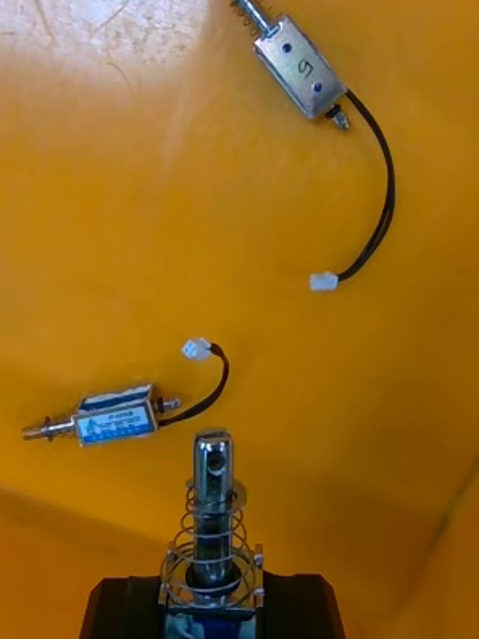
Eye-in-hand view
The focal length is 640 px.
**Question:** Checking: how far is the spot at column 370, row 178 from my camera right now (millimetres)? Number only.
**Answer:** 216

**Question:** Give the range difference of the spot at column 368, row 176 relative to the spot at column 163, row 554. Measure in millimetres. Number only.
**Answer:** -44

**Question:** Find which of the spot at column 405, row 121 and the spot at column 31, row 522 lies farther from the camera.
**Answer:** spot at column 31, row 522

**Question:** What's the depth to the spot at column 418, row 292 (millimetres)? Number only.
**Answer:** 228

